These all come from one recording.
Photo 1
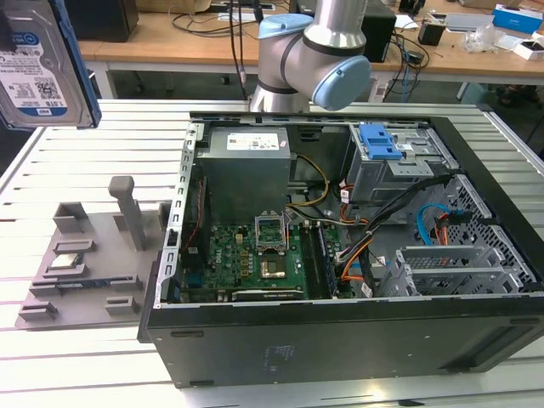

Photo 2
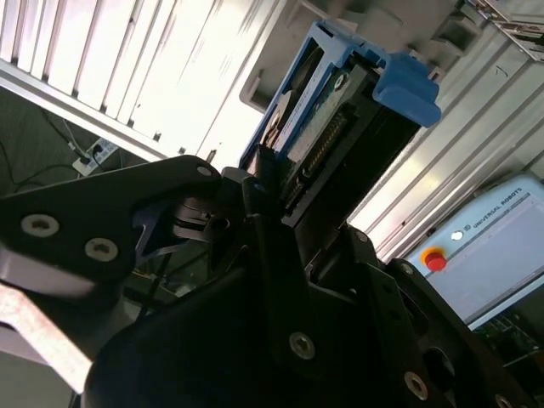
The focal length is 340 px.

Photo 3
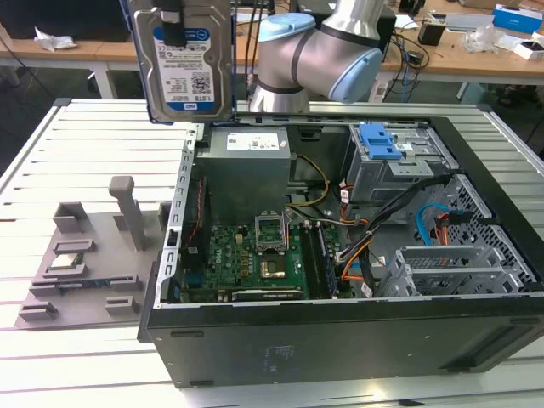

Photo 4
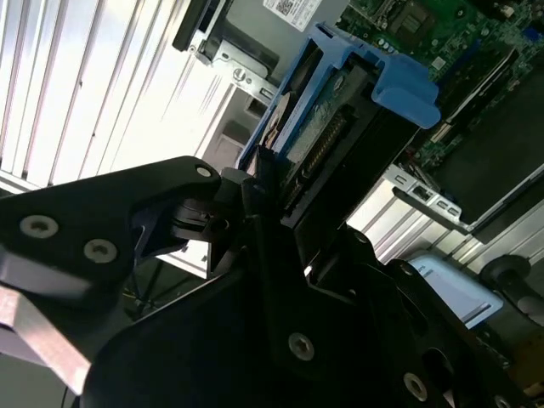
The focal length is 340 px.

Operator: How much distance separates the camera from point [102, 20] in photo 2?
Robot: Roughly 408 millimeters from the viewpoint.
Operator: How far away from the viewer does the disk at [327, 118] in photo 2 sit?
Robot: Depth: 114 millimeters.
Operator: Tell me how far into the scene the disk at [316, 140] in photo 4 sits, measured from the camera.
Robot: That's 115 millimeters.
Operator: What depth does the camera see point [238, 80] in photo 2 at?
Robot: Around 440 millimeters.
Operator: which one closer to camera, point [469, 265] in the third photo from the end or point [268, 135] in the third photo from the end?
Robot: The nearer one is point [268, 135] in the third photo from the end.
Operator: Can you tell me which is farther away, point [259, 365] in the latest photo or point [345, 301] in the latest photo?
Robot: Farther: point [345, 301] in the latest photo
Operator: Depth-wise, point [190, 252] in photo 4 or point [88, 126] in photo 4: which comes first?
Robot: The closer one is point [88, 126] in photo 4.
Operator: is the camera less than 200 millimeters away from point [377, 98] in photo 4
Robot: yes
